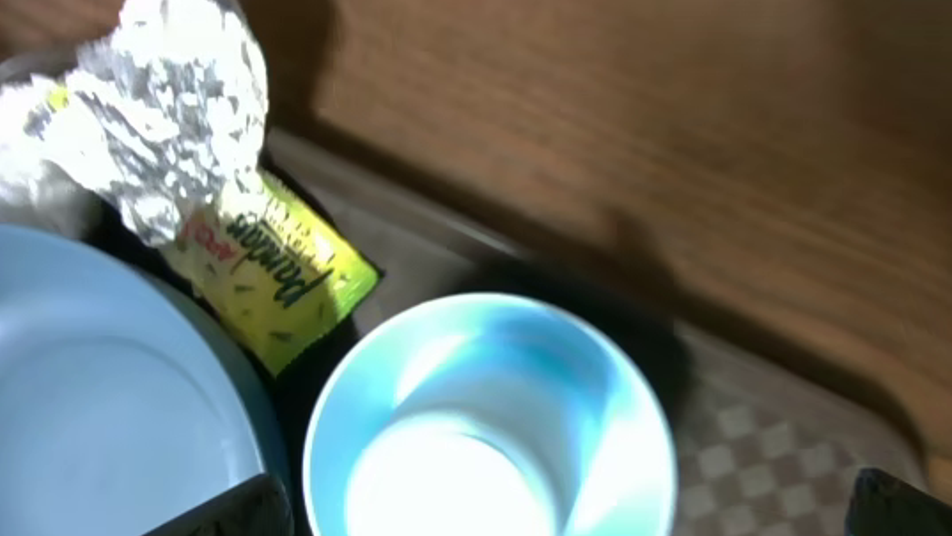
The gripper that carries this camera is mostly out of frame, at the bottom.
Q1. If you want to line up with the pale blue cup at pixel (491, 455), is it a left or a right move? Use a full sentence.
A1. To grasp the pale blue cup at pixel (491, 455), the jaws have to slide left.

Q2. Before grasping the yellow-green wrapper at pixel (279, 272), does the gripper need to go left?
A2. yes

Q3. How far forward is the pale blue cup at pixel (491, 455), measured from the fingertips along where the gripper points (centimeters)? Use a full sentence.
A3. For the fingertips to be even with the pale blue cup at pixel (491, 455), the arm must advance 4.4 centimeters.

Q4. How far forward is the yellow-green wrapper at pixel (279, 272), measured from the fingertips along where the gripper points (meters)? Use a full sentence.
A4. Along the gripper's pointing direction, the yellow-green wrapper at pixel (279, 272) lies ahead of the fingertips by 0.139 meters.

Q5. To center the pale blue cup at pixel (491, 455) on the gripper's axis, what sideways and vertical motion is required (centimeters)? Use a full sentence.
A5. Aligning the claw with the pale blue cup at pixel (491, 455) in the gripper's own frame takes 1.6 centimeters left and 2.1 centimeters down.

